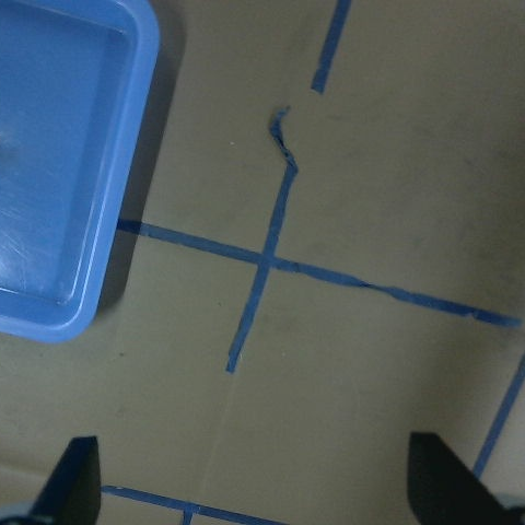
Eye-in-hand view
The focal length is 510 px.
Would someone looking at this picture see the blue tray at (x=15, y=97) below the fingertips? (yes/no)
No.

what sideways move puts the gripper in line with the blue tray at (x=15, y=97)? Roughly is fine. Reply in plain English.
Close to 161 millimetres left.

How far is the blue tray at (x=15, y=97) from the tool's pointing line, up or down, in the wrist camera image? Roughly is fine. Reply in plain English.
156 millimetres up in the wrist view.

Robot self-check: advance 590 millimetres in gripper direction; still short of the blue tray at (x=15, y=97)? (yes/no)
No

